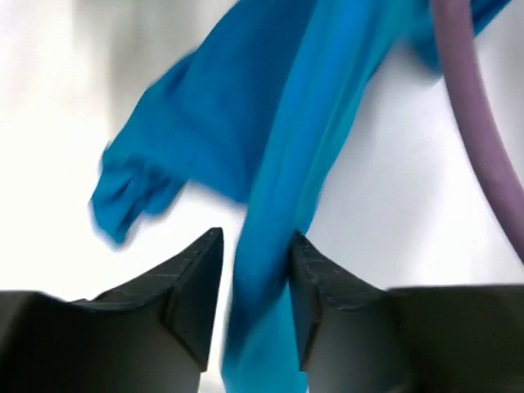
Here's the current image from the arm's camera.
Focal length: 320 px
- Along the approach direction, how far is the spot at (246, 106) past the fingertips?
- The approach-axis offset between the TCP and the spot at (246, 106) is 19.5 cm.
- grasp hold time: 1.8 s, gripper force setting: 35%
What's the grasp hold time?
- 1.8 s
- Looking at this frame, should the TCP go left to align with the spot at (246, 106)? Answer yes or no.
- yes
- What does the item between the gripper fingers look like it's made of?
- It looks like soft fabric, since it drapes and folds.
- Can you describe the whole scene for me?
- Two black gripper fingers come in from the bottom of the frame, with a length of blue cloth between them. More of the cloth spreads out to the upper left over a pale, nearly white background, and a curved purplish tube-like thing runs down the right side. The image is fairly blurry and the background is bright.
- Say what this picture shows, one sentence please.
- A black two-finger gripper is closed around a piece of blue cloth over a white surface, with a purplish curved bar or tube at the right.
